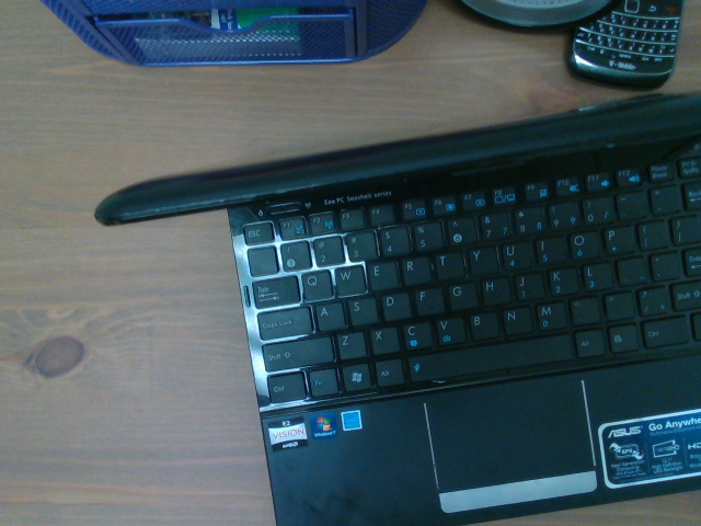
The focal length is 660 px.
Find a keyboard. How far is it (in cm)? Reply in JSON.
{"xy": [460, 289], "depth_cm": 34.6}
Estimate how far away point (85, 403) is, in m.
0.371
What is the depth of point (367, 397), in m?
0.344
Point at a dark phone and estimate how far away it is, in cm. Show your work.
Location: (627, 43)
Edges: (572, 42), (677, 42)
Span in the image = 677 - 572 = 105 px
Actual span ≈ 5.7 cm
Depth = focal length · actual span / span in the image = 660 · 5.7 / 105 = 35.8 cm
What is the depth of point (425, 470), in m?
0.343
